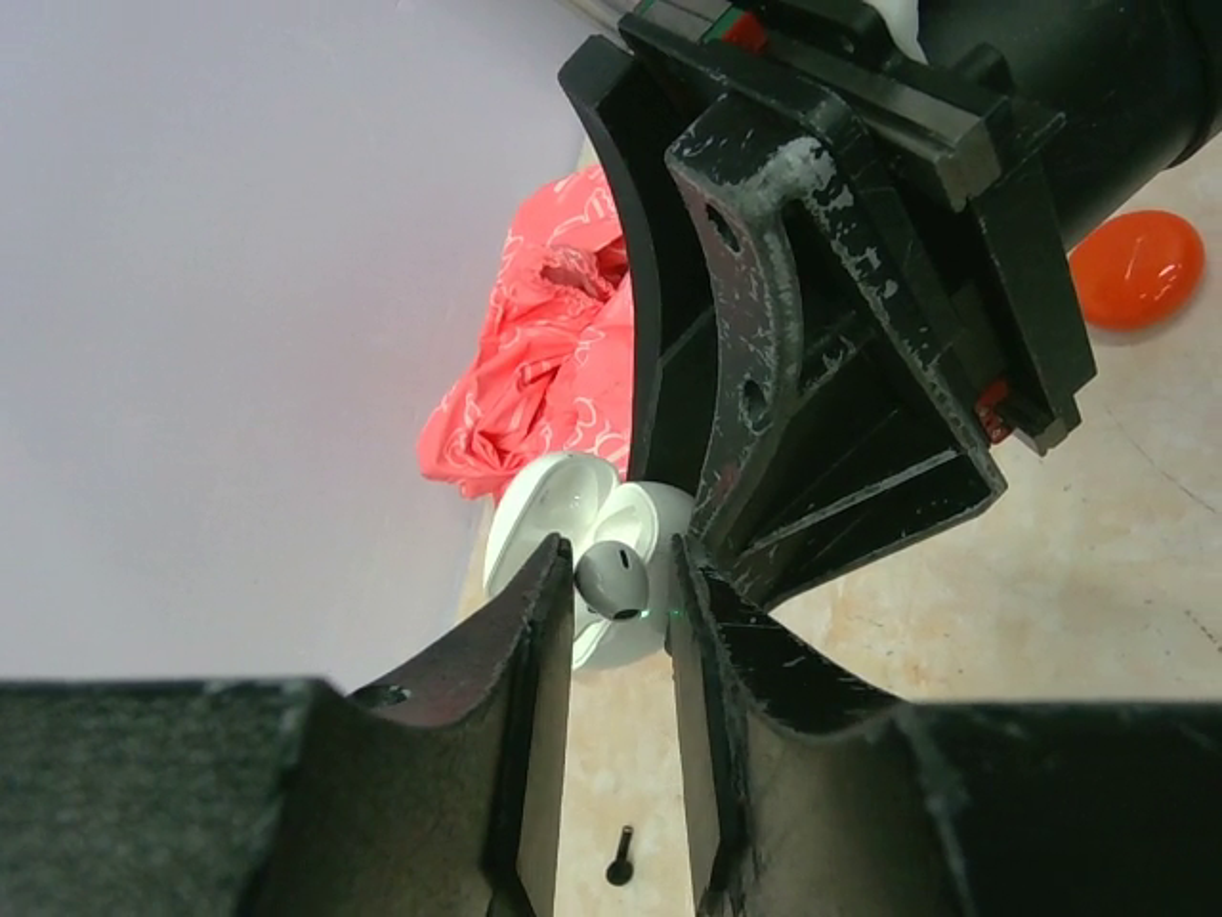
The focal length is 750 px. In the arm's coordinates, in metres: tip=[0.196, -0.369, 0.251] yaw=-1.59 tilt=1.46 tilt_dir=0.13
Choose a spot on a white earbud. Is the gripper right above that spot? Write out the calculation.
White earbud: at (608, 577)
Where the gripper would land: (649, 562)
Gap right in the picture ≈ -0.002 m
Gap up in the picture ≈ -0.004 m
Picture right, in the arm's axes = (cos(yaw), sin(yaw)) = (cos(-1.59), sin(-1.59)) = (-0.019, -1.000)
Picture up, in the arm's axes = (-sin(yaw), cos(yaw)) = (1.000, -0.019)
Move = gap right · picture right + gap up · picture up = -0.002 · (-0.019, -1.000) + (-0.004) · (1.000, -0.019) = (-0.004, 0.002) m
Goal = tip + move = (0.196, -0.369) + (-0.004, 0.002) = (0.192, -0.367) m
Length of the move = √((-0.004)² + 0.002²) = 0.004 m
Lined up (within 0.02 m)? 0.004 < 0.02, so yes
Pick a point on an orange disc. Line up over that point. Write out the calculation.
Orange disc: at (1138, 266)
Where the gripper would land: (649, 562)
Gap right in the picture ≈ 0.059 m
Gap up in the picture ≈ 0.155 m
Picture right, in the arm's axes = (cos(yaw), sin(yaw)) = (cos(-1.59), sin(-1.59)) = (-0.019, -1.000)
Picture up, in the arm's axes = (-sin(yaw), cos(yaw)) = (1.000, -0.019)
Move = gap right · picture right + gap up · picture up = 0.059 · (-0.019, -1.000) + 0.155 · (1.000, -0.019) = (0.154, -0.062) m
Goal = tip + move = (0.196, -0.369) + (0.154, -0.062) = (0.350, -0.431) m
Length of the move = √(0.154² + (-0.062)²) = 0.166 m
Lined up to begin with (within 0.02 m)? 0.166 ≥ 0.02, so no
